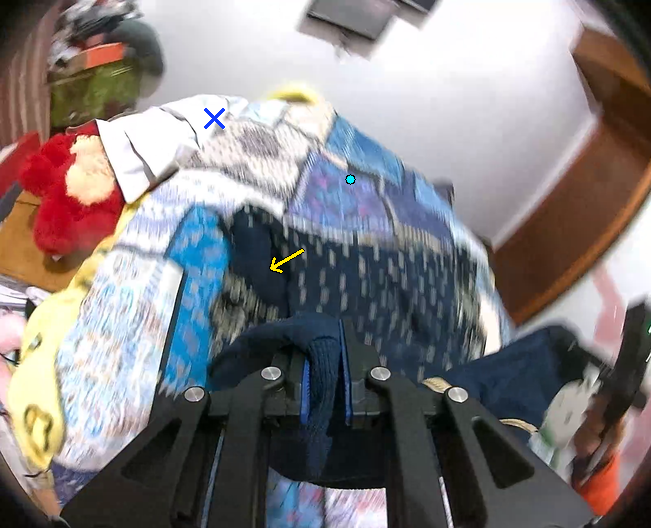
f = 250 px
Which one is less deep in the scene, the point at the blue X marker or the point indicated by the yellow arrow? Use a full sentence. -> When the point at the blue X marker and the point indicated by the yellow arrow are compared by distance to the camera, the closer is the point indicated by the yellow arrow.
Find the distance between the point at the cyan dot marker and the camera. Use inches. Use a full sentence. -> The camera depth at the point at the cyan dot marker is 24.4 inches.
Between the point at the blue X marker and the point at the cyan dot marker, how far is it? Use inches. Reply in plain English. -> Straight-line distance, the point at the cyan dot marker to the point at the blue X marker: 15.2 inches.
